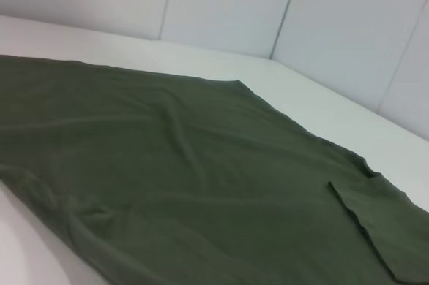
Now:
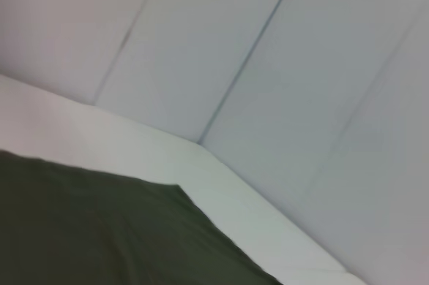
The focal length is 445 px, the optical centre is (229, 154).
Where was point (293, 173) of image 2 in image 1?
[374, 66]
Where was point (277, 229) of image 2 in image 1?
[364, 124]
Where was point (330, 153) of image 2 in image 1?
[411, 34]
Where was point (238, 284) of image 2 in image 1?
[329, 175]
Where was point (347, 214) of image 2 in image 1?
out of view
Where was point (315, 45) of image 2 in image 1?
out of view
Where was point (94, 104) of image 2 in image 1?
[159, 39]
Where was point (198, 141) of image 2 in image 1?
[268, 57]
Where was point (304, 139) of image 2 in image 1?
[379, 26]
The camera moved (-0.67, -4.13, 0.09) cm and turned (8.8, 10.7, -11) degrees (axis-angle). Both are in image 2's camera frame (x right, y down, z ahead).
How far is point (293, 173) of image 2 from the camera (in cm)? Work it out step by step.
In image 1: (374, 66)
Lens distortion: small
With the camera's turn undone = (374, 66) rotated by (-8.8, -10.7, 11) degrees = (292, 157)
Parallax in y = 157 - 173 = -16 px
Pixels from centre = 157 - 154 = 3 px
Depth = (focal length * move down - pixels from centre * move ahead) / parallax = (445 * (-4.13) - 3 * 0.09) / (-16) = (-1837.85 - 0.27) / (-16) = -1838.12 / (-16) = 114.9 cm
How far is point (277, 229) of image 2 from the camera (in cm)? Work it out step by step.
In image 1: (364, 124)
Lens distortion: small
With the camera's turn undone = (364, 124) rotated by (-8.8, -10.7, 11) degrees = (275, 210)
Parallax in y = 210 - 229 = -19 px
Pixels from centre = 210 - 154 = 56 px
Depth = (focal length * move down - pixels from centre * move ahead) / parallax = (445 * (-4.13) - 56 * 0.09) / (-19) = (-1837.85 - 5.04) / (-19) = -1842.89 / (-19) = 97.0 cm
